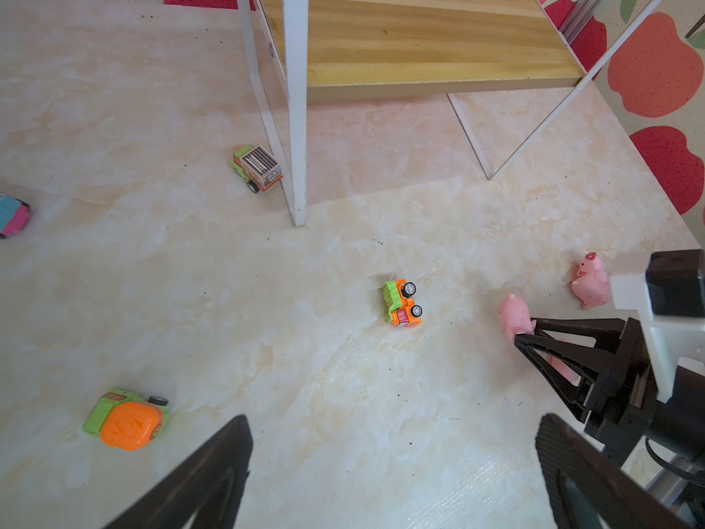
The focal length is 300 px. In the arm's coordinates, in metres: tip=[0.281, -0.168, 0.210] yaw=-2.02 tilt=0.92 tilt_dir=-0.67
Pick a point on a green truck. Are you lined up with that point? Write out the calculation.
Green truck: at (256, 166)
Spot straight below the gripper: (332, 411)
Offset right in the picture ≈ -0.095 m
Offset up in the picture ≈ 0.205 m
Picture right, in the arm's axes = (cos(yaw), sin(yaw)) = (cos(-2.02), sin(-2.02)) = (-0.434, -0.901)
Picture up, in the arm's axes = (-sin(yaw), cos(yaw)) = (0.901, -0.434)
Move = offset right × picture right + offset up × picture up = -0.095 × (-0.434, -0.901) + 0.205 × (0.901, -0.434) = (0.226, -0.003) m
Target = tip + move = (0.281, -0.168) + (0.226, -0.003) = (0.507, -0.171) m
Length of the move = √(0.226² + (-0.003)²) = 0.226 m
Lined up (within 0.02 m)? 0.226 ≥ 0.02, so no
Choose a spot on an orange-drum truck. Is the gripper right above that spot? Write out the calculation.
Orange-drum truck: at (126, 419)
Spot straight below the gripper: (332, 411)
Offset right in the picture ≈ -0.140 m
Offset up in the picture ≈ -0.002 m
Picture right, in the arm's axes = (cos(yaw), sin(yaw)) = (cos(-2.02), sin(-2.02)) = (-0.434, -0.901)
Picture up, in the arm's axes = (-sin(yaw), cos(yaw)) = (0.901, -0.434)
Move = offset right × picture right + offset up × picture up = -0.140 × (-0.434, -0.901) + (-0.002) × (0.901, -0.434) = (0.059, 0.127) m
Target = tip + move = (0.281, -0.168) + (0.059, 0.127) = (0.340, -0.041) m
Length of the move = √(0.059² + 0.127²) = 0.140 m
Lined up (within 0.02 m)? 0.140 ≥ 0.02, so no
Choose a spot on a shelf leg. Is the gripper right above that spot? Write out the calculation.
Shelf leg: at (294, 137)
Spot straight below the gripper: (332, 411)
Offset right in the picture ≈ -0.052 m
Offset up in the picture ≈ 0.168 m
Picture right, in the arm's axes = (cos(yaw), sin(yaw)) = (cos(-2.02), sin(-2.02)) = (-0.434, -0.901)
Picture up, in the arm's axes = (-sin(yaw), cos(yaw)) = (0.901, -0.434)
Move = offset right × picture right + offset up × picture up = -0.052 × (-0.434, -0.901) + 0.168 × (0.901, -0.434) = (0.174, -0.026) m
Target = tip + move = (0.281, -0.168) + (0.174, -0.026) = (0.455, -0.194) m
Length of the move = √(0.174² + (-0.026)²) = 0.176 m
Lined up (within 0.02 m)? 0.176 ≥ 0.02, so no
